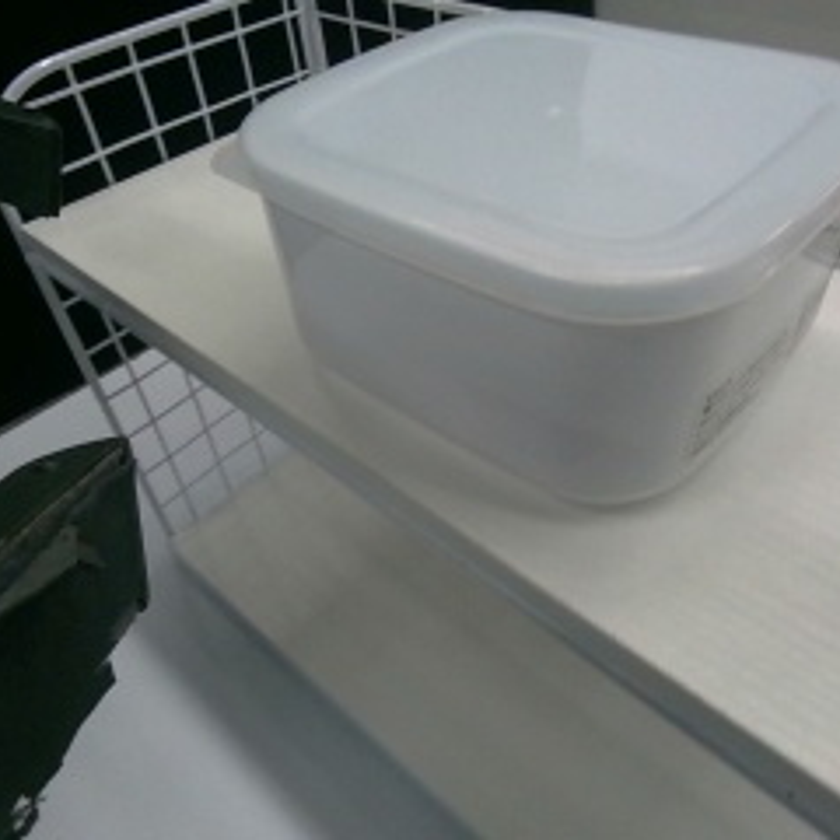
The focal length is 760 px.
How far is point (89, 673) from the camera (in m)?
0.08
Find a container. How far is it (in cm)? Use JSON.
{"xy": [558, 187], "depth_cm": 14.7}
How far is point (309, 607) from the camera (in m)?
0.37
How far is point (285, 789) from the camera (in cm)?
32.7
